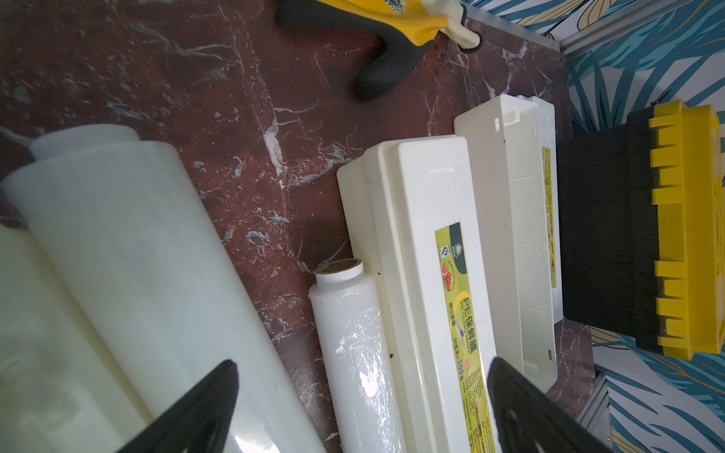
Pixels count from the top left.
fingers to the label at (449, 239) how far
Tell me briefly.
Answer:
The gap between the jaw tips and the label at (449, 239) is about 122 mm.
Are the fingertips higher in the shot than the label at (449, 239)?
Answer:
No.
